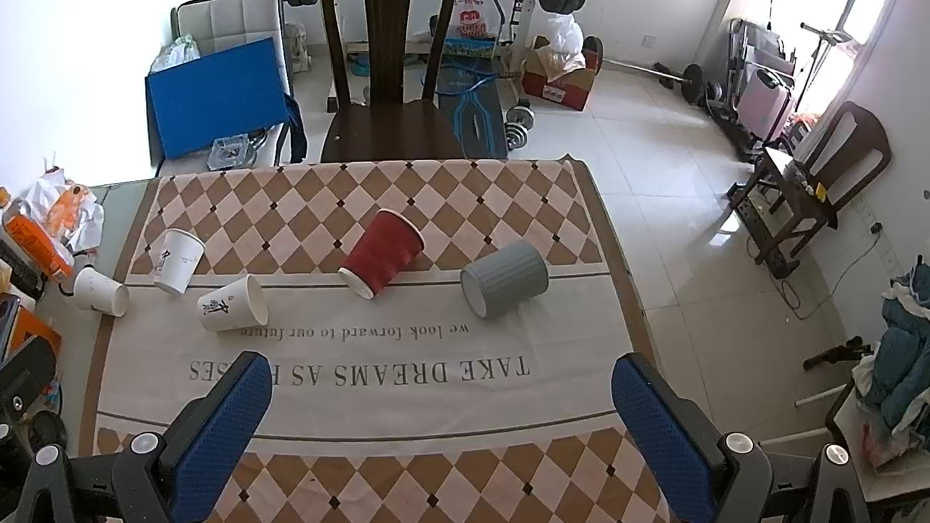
1. In which direction, left or right, would the plain white cup at pixel x=98, y=291 travel across the frame if it were taken away from the middle?
left
2. On the horizontal interval spanning the centers of the grey ribbed cup at pixel x=509, y=277 and the plain white cup at pixel x=98, y=291, which end, left or right, is the plain white cup at pixel x=98, y=291 at?
left
